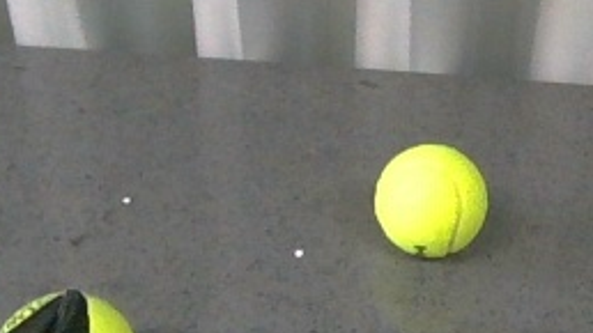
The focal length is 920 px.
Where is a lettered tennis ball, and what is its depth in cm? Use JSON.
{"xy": [433, 189], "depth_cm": 52.9}
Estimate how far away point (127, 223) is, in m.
0.575
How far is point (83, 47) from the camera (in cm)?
79.1
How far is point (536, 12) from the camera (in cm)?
74.3
